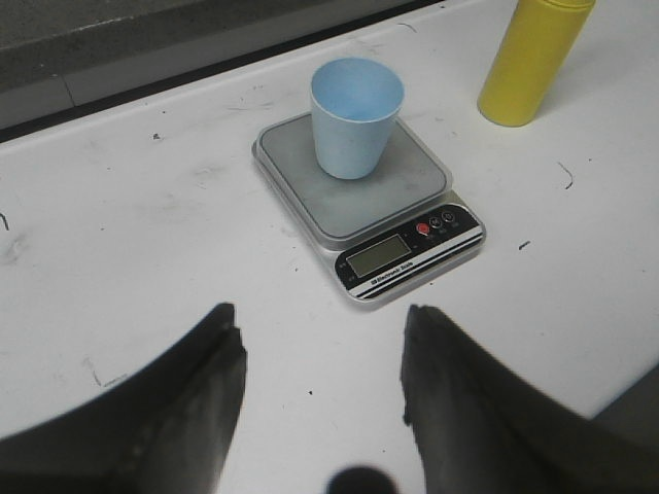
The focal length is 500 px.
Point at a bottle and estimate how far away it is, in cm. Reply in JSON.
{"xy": [546, 26], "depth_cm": 45.9}
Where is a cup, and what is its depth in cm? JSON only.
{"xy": [357, 93], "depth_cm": 43.5}
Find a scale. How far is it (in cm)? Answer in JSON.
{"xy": [387, 231], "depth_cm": 43.7}
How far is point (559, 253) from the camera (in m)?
0.466
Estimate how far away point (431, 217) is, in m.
0.451
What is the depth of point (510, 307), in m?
0.430
